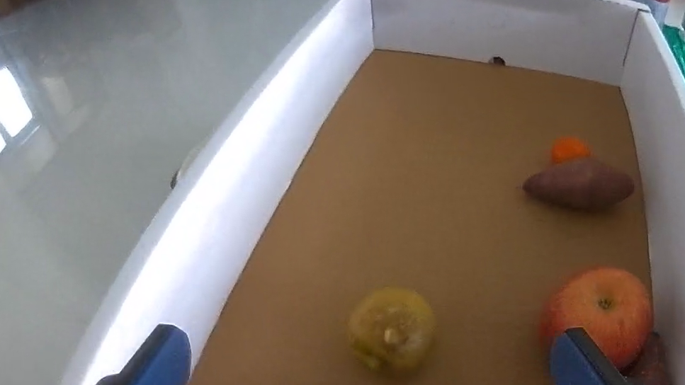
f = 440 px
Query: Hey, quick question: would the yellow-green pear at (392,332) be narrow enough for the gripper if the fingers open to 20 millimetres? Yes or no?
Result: No
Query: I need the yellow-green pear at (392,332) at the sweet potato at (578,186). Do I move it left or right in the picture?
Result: right
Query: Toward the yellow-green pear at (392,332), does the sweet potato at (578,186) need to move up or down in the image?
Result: down
